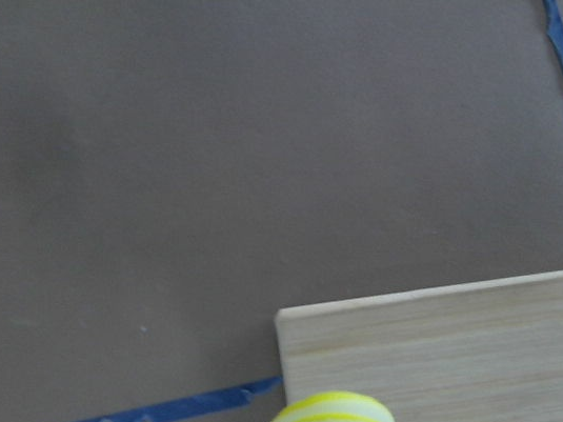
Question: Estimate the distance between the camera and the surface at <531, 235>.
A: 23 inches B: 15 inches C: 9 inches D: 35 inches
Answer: C

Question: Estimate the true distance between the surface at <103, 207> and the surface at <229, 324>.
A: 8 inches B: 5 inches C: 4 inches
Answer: C

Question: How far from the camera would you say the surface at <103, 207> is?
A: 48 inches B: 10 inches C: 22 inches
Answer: B

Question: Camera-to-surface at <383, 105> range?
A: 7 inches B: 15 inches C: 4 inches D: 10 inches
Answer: D

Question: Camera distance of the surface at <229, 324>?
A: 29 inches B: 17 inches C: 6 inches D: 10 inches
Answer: D

